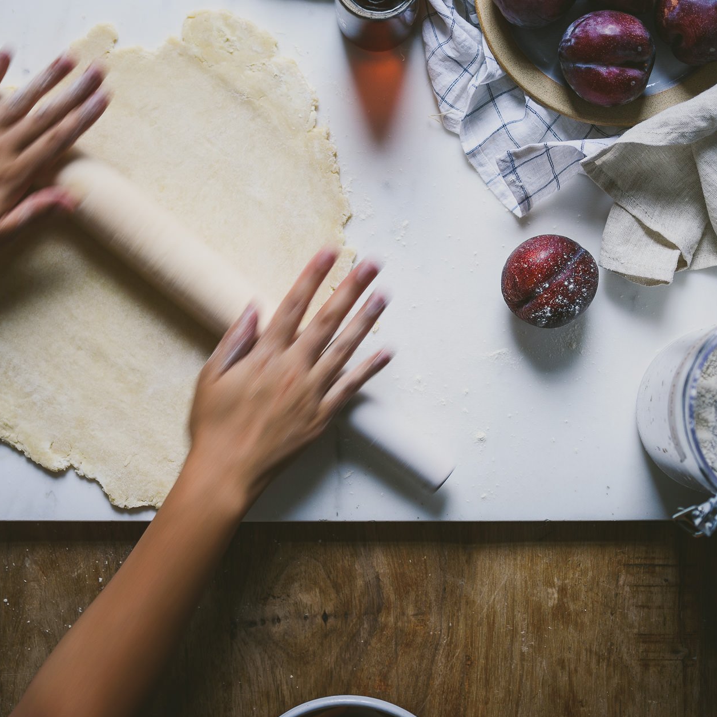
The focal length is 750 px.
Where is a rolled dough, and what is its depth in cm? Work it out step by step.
Pixel: (96, 314)
Edges: (13, 446), (276, 56)
Size in the image = √((276 - 13)² + (446 - 56)²) = 470 px
Physical size ≈ 34.3 cm
Depth = focal length × physical size / size in the image = 750 × 34.3 / 470 = 54.7 cm
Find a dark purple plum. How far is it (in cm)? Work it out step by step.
Pixel: (607, 57)
Edges: (576, 20), (637, 96)
Size in the image = √((637 - 576)² + (96 - 20)²) = 97 px
Physical size ≈ 6.4 cm
Depth = focal length × physical size / size in the image = 750 × 6.4 / 97 = 49.5 cm
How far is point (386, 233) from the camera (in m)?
0.558
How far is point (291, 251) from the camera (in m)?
0.548
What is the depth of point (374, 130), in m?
0.561
